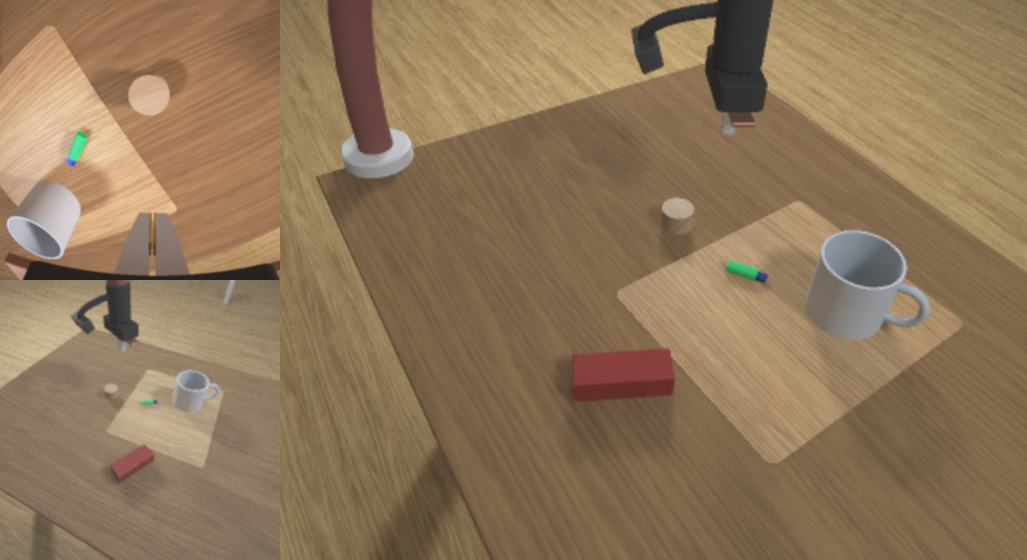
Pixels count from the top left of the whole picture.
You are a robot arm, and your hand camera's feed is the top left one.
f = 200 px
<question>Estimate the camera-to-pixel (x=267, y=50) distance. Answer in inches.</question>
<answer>7.0in</answer>
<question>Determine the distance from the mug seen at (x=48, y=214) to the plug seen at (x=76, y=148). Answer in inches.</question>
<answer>3.7in</answer>
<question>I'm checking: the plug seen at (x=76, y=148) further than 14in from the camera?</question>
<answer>nope</answer>
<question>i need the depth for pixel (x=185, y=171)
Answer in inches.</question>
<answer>9.8in</answer>
